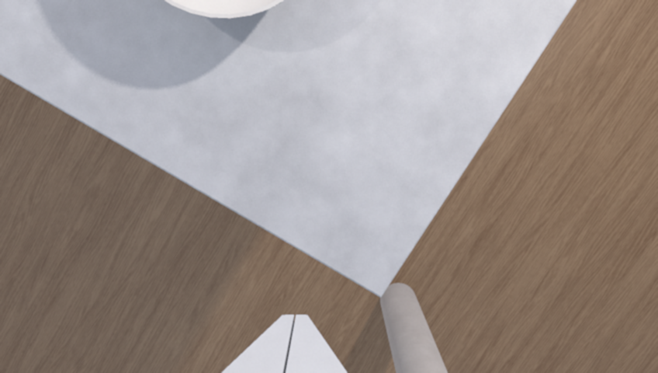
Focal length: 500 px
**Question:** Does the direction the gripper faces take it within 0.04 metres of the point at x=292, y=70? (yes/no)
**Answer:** No

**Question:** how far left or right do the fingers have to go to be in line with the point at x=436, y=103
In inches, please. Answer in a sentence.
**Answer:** Laterally, the point at x=436, y=103 lies away from the gripper tips by 4 inches right.

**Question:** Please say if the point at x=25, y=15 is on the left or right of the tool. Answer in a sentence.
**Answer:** With the gripper as reference, the point at x=25, y=15 sits to the left.

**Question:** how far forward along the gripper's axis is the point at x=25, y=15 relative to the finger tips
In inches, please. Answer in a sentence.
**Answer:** The forward offset of the point at x=25, y=15 from the gripper's fingertips along the approach axis is 13 inches.

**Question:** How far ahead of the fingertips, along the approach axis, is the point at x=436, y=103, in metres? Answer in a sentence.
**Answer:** Looking down the gripper's axis, the fingertips are behind the point at x=436, y=103 by 0.32 metres.

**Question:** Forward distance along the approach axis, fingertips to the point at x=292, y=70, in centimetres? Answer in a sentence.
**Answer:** Ignoring sideways offset, the point at x=292, y=70 is ahead of the fingertips along the approach axis by 32 centimetres.

